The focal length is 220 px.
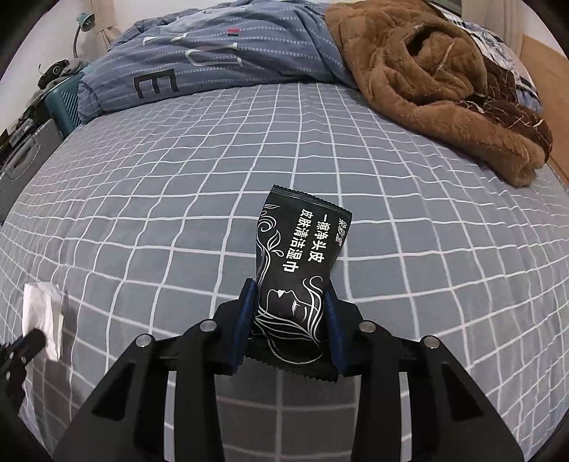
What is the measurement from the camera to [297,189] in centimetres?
22.4

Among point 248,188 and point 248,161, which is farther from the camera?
point 248,161

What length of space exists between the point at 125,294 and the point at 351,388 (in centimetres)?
19.2

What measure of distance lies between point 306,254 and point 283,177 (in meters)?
0.143

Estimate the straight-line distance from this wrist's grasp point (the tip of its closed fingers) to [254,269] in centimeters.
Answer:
4.6

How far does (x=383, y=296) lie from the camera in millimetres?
150

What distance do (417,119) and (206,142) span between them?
376 millimetres

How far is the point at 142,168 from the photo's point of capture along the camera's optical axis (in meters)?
0.261

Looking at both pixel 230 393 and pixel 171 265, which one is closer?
pixel 230 393

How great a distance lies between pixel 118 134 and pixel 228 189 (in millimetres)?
434

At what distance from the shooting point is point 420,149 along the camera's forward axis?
11.71 inches

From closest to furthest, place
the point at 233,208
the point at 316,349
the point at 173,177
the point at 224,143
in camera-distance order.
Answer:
the point at 316,349 < the point at 233,208 < the point at 173,177 < the point at 224,143

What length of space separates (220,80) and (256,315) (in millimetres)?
600

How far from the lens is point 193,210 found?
205 mm

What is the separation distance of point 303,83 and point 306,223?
1.770 feet

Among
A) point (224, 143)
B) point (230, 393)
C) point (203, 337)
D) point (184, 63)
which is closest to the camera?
point (203, 337)

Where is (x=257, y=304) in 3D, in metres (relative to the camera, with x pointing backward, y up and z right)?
(-0.098, -0.034, -0.015)

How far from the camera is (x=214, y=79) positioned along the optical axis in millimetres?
457

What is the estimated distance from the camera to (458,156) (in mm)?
292

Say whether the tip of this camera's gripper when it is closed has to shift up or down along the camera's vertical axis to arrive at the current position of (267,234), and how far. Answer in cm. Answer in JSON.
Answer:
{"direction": "up", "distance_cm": 3.5}

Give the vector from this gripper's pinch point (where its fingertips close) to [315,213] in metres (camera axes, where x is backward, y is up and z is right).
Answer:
(-0.006, 0.048, 0.015)

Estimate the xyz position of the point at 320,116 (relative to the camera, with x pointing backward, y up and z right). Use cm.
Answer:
(-35.9, 21.1, 5.6)

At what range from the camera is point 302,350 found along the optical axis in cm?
8.7

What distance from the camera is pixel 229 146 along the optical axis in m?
0.288

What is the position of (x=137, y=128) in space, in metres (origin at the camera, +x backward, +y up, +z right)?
(-0.375, 0.239, -0.353)

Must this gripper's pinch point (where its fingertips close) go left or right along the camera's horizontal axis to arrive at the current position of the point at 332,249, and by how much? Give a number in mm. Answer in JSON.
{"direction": "right", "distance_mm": 23}
